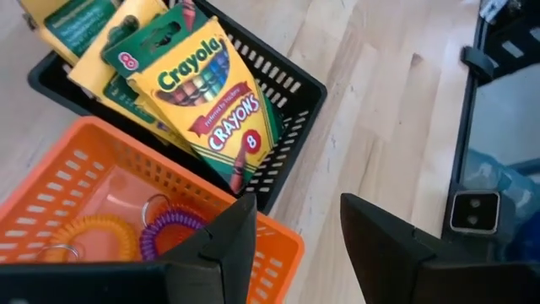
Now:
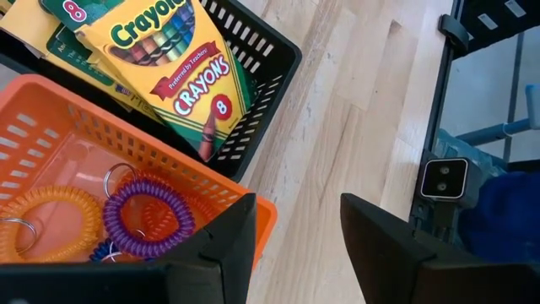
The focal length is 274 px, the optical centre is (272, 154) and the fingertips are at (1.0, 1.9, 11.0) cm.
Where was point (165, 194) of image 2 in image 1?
[197, 225]
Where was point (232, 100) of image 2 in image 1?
[261, 135]
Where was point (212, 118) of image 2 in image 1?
[243, 152]
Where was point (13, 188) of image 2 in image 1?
[62, 216]
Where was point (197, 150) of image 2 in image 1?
[228, 182]
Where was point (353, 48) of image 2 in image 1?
[376, 81]
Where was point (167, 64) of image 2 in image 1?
[204, 104]
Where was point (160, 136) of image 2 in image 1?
[195, 169]
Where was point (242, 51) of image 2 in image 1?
[270, 87]
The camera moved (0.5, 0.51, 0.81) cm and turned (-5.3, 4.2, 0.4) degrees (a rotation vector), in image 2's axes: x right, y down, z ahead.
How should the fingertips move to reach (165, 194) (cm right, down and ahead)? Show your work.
Same point in image 1: (197, 225)
Lens distortion: small
With the camera's turn undone = (197, 225) rotated by (5.3, -4.2, -0.4) degrees = (177, 200)
Parallax in x = 177 - 165 = 12 px
Pixels from centre = 177 - 272 = -95 px
Depth = (focal length * move right - pixels from centre * move ahead) / parallax = (274 * 0.5 - (-95) * 0.81) / 12 = (137 - (-76.95)) / 12 = 213.95 / 12 = 17.8 cm
Right of the camera = (x - centre x) * depth / focal length = (165 - 272) * 17.8 / 274 = -7.0 cm
Down from the camera = (y - centre y) * depth / focal length = (194 - 154) * 17.8 / 274 = 2.6 cm
From the fingertips = (right, down, depth) - fingertips = (-7.0, 2.6, 17.8) - (1.0, 1.9, 11.0) = (-8.0, 0.7, 6.8) cm
Between the fingers? no
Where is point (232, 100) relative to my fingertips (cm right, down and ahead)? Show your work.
Same point in image 1: (261, 135)
Lens distortion: small
With the camera's turn undone = (261, 135) rotated by (5.3, -4.2, -0.4) degrees = (240, 109)
Parallax in y = 109 - 100 = 9 px, too small to triangulate
Depth ≈ 19.1 cm
Right of the camera = (x - centre x) * depth / focal length = (232 - 272) * 19.1 / 274 = -2.8 cm
Down from the camera = (y - centre y) * depth / focal length = (100 - 154) * 19.1 / 274 = -3.8 cm
From the fingertips = (right, down, depth) - fingertips = (-2.8, -3.8, 19.1) - (1.0, 1.9, 11.0) = (-3.8, -5.7, 8.1) cm
Between the fingers? no
